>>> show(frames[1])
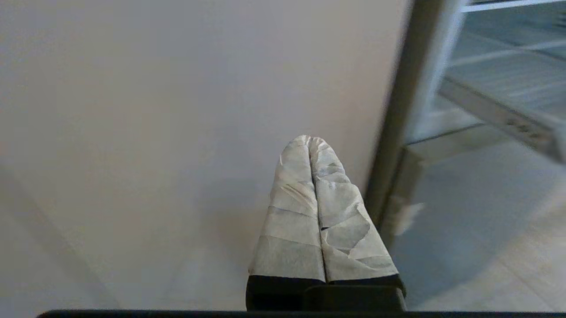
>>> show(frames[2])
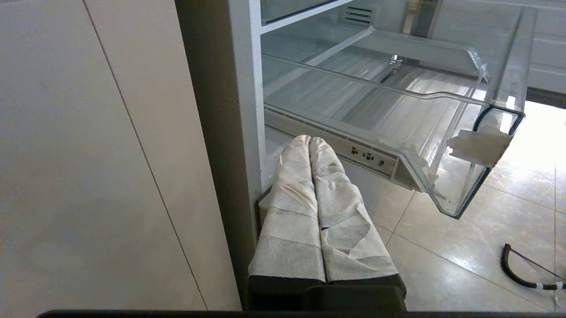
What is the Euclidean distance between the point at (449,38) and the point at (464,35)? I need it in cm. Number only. 3
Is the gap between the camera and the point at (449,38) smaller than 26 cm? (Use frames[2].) No
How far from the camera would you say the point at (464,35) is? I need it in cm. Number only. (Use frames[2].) 61
